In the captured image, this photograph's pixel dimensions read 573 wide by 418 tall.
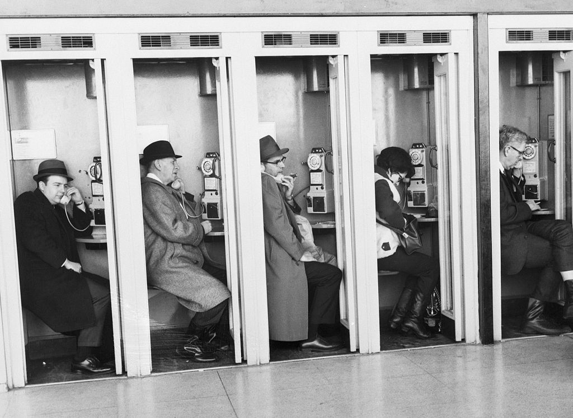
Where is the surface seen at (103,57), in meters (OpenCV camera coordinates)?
(-1.10, -0.90, 4.14)

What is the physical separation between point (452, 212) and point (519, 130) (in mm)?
967

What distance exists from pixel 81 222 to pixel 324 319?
5.87 ft

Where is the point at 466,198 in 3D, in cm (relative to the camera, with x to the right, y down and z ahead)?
(122, -7, 469)

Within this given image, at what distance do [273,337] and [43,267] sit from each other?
1.57 meters

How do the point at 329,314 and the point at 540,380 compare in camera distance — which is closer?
the point at 540,380

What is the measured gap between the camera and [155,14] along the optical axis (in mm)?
4168

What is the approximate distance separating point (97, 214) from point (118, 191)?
2.00ft

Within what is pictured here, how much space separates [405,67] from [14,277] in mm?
3047

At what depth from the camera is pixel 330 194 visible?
16.4ft

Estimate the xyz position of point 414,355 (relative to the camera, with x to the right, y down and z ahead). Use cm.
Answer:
(85, 97, 459)

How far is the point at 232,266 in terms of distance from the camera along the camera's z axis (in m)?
4.44

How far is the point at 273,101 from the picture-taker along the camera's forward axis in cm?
515

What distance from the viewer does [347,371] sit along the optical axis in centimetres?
430

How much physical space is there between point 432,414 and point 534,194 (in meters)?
2.37

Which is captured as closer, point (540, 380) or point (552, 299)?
point (540, 380)

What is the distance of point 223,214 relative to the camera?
15.1 feet

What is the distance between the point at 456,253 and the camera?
4.79 metres

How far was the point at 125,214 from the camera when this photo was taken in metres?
4.23

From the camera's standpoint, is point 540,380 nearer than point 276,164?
Yes

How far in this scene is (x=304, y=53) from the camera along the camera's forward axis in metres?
4.40
